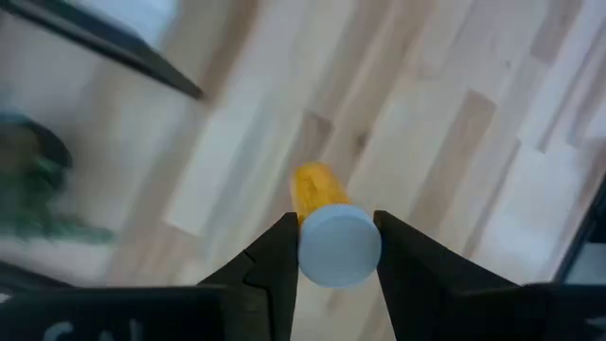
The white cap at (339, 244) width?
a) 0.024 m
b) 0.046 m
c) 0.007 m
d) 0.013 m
a)
